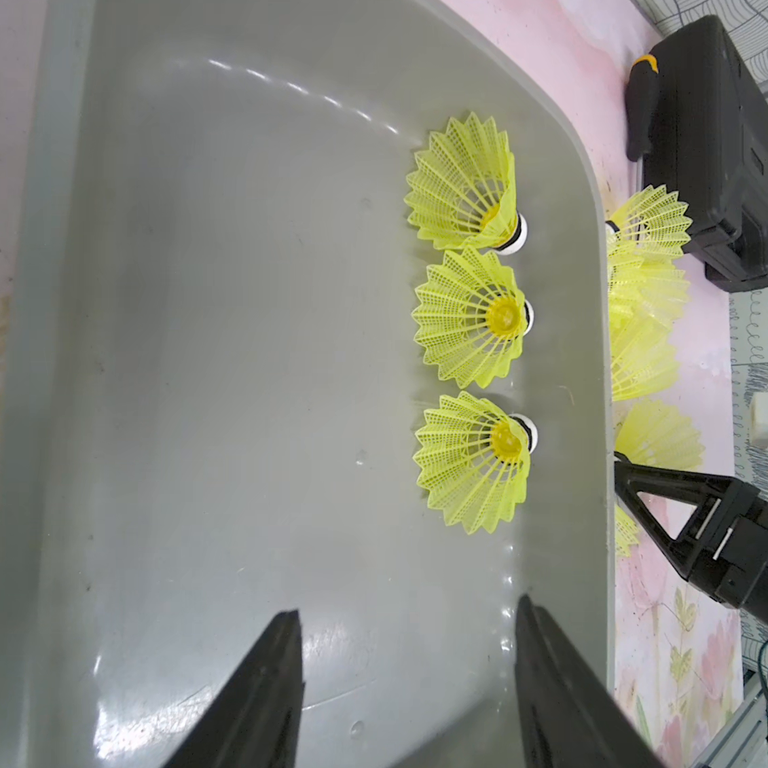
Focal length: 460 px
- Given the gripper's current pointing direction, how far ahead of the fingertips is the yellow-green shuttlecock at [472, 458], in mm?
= 147
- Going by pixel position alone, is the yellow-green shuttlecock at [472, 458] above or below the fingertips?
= above
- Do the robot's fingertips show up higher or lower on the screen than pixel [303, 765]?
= higher
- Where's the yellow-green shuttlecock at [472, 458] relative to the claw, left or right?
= right
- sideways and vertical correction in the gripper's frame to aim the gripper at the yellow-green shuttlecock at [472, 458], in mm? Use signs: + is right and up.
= 34, -65
